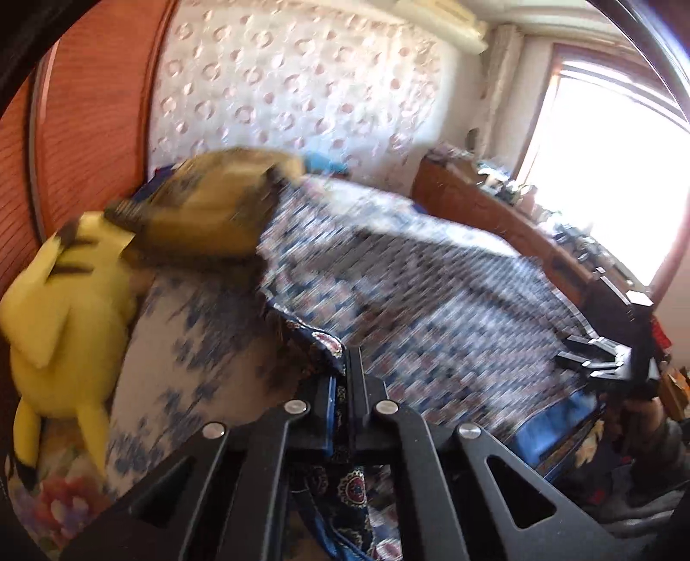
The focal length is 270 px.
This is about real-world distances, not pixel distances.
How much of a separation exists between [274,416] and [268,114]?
2061 millimetres

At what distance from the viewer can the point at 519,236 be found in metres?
1.296

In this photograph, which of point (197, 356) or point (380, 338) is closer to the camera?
point (197, 356)

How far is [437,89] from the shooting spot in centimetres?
170.0

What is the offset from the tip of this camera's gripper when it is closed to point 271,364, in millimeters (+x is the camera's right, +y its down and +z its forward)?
(-48, 18, 40)

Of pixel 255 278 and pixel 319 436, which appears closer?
pixel 319 436

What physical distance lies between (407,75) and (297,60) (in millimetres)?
864

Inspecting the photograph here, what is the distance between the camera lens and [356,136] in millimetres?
1876

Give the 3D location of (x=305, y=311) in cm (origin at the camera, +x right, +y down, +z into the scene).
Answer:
(-2.9, 1.9, 20.5)

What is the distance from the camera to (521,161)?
1.554 m

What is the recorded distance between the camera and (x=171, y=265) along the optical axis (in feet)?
0.625

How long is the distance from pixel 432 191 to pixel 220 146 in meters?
1.732

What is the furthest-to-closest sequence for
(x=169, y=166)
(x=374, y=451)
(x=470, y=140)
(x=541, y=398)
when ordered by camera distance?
1. (x=470, y=140)
2. (x=169, y=166)
3. (x=541, y=398)
4. (x=374, y=451)

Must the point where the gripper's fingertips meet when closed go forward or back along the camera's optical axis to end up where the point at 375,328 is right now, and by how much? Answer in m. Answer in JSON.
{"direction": "forward", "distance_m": 0.085}

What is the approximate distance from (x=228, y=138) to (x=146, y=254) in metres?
1.907

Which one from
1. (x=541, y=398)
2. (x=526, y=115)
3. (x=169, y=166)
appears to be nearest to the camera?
(x=541, y=398)

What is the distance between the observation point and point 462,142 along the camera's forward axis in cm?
208.5

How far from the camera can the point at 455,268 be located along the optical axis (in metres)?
0.335

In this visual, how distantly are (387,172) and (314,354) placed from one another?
7.503 ft

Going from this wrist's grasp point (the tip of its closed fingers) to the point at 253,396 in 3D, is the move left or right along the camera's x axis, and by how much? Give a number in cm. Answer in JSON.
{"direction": "left", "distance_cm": 5.5}

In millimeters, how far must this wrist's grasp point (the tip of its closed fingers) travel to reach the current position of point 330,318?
84

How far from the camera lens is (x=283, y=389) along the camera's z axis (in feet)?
0.519

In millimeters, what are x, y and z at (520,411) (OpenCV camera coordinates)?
(150, 105, 169)

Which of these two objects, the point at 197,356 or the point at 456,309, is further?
the point at 456,309

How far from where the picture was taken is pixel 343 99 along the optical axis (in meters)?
1.649

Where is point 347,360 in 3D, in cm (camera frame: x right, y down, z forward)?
(0.2, 3.0, 10.4)

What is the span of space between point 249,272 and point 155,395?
4.77 inches
